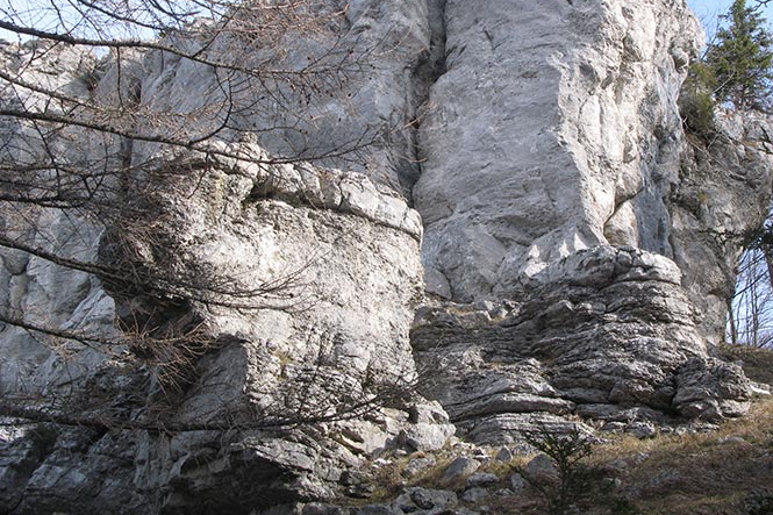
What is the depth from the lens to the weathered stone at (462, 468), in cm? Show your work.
Opposite edges: (444, 473), (481, 464)
Physical span across the line of sight ≈ 33.5 cm
Apparent span = √((481 − 444)² + (473 − 464)²) = 38 px
Focal length ≈ 940 px
Distance = focal length × physical span ÷ apparent span = 940 × 33.5 ÷ 38 = 828.7 cm
